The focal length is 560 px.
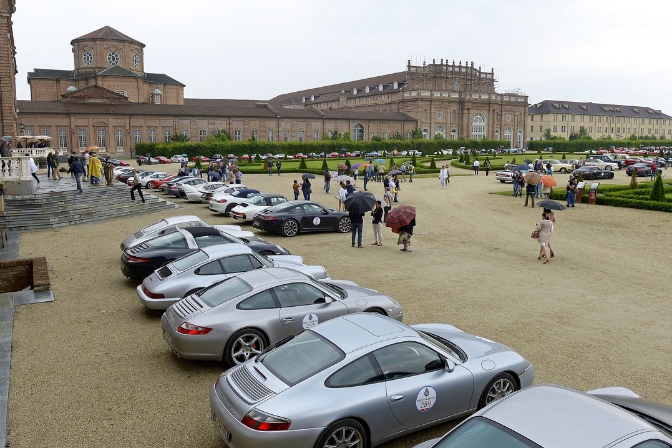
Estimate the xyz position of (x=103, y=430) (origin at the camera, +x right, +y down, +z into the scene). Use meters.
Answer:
(-2.67, 2.37, 6.55)

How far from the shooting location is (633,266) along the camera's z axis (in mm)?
16275

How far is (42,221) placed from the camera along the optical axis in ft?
71.1

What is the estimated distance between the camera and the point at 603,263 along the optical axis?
16.5m

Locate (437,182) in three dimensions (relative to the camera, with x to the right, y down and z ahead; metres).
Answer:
(7.71, -3.17, 42.59)

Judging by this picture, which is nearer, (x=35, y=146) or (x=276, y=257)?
(x=276, y=257)

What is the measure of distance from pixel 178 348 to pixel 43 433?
6.53 feet

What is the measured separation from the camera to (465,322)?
10.5 meters

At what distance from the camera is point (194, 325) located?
7.98 m

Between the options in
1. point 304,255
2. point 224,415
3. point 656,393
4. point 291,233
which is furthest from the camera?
point 291,233

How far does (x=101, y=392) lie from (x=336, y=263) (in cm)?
892

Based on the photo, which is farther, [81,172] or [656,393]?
[81,172]

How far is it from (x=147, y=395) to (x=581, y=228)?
2011cm

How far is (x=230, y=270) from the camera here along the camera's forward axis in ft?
35.6

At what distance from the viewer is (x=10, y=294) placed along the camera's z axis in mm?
12162

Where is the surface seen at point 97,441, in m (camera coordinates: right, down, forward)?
(-2.65, 2.41, 6.31)

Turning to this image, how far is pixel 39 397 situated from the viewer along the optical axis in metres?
7.38

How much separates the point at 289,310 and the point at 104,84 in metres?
81.6

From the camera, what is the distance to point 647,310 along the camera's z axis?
11659mm

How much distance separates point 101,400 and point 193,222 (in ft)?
29.6

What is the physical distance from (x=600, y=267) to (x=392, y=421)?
1247 centimetres

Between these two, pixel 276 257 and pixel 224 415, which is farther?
pixel 276 257

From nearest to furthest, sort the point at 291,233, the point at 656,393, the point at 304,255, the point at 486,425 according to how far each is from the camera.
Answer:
the point at 486,425 → the point at 656,393 → the point at 304,255 → the point at 291,233
